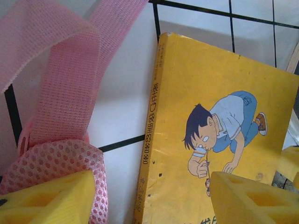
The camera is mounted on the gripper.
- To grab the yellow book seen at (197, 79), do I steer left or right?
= right
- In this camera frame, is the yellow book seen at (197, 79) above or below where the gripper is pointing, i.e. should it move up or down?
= up
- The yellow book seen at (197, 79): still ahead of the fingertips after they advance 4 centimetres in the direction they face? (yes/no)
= Yes.
